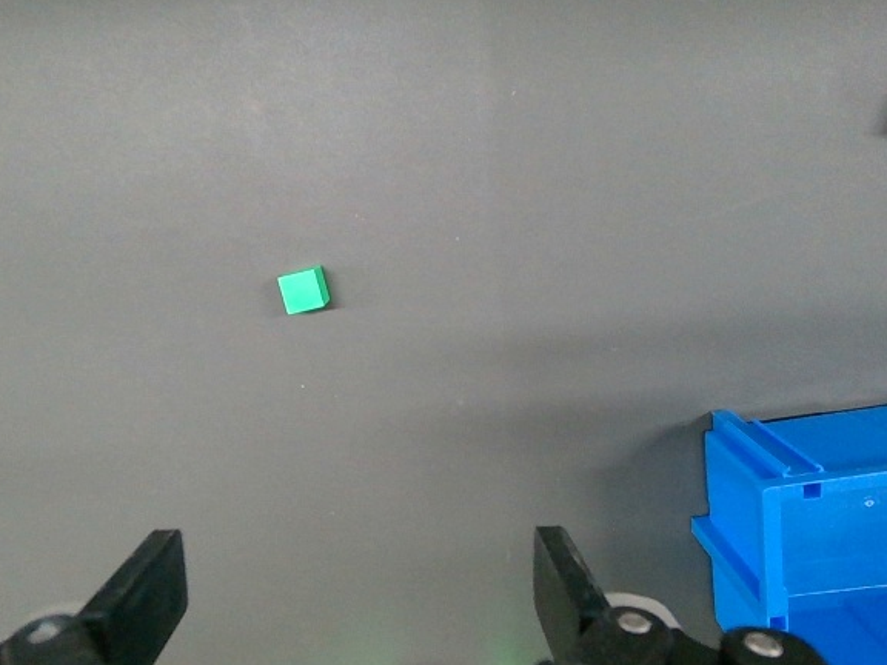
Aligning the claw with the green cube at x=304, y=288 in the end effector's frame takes 78 millimeters to the left and 77 millimeters up.
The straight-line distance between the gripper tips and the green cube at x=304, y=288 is 408 millimeters.
